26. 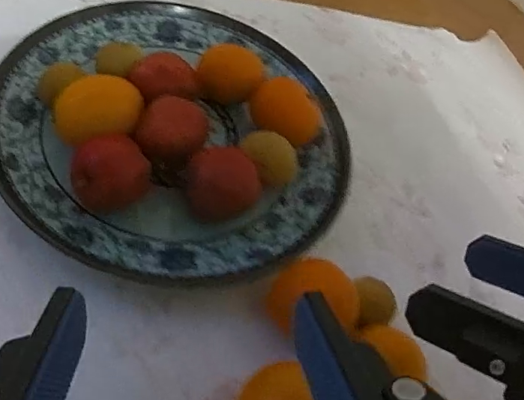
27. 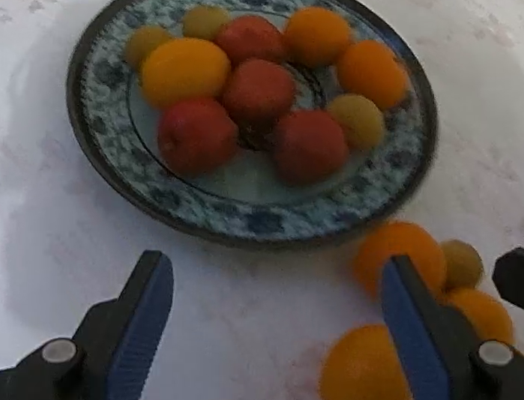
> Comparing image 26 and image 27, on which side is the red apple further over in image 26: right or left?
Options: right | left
left
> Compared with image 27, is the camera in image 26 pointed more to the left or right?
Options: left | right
right
